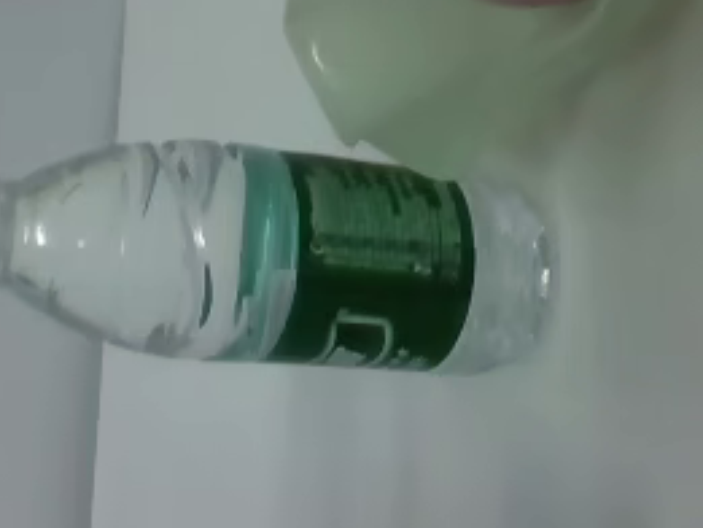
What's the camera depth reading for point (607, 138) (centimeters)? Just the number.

44.8

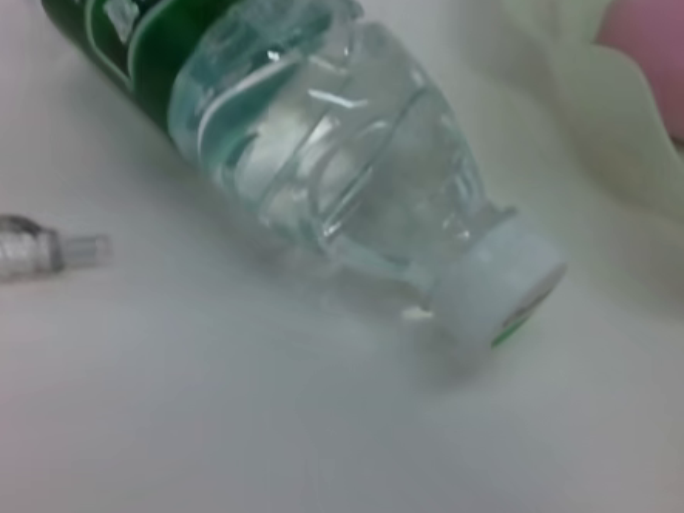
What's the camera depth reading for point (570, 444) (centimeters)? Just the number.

23.5

